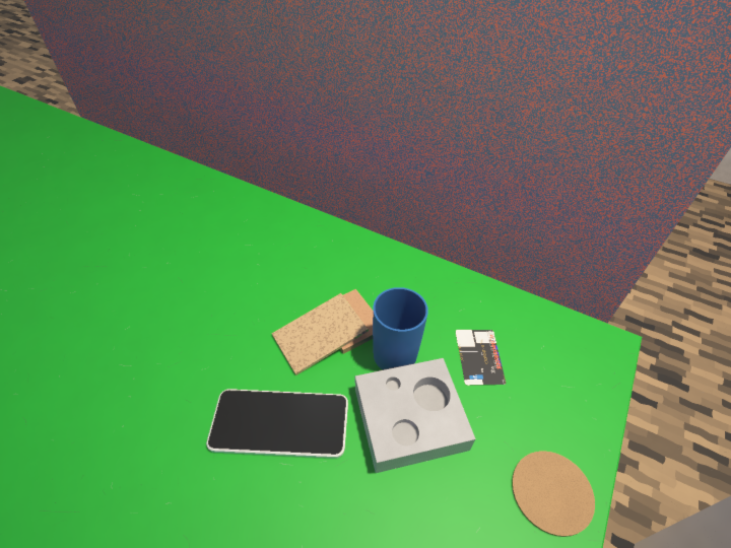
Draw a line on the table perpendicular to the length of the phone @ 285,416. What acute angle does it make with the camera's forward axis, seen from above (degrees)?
3
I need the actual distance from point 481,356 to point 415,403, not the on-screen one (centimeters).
13
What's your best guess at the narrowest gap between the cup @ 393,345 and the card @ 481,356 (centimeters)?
6
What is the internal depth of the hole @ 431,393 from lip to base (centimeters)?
2
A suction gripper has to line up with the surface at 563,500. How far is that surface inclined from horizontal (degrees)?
0
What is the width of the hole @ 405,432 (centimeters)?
3
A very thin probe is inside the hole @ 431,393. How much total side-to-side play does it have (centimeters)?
4
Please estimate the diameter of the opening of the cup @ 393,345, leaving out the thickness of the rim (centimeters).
6
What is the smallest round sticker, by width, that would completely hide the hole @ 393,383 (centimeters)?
2
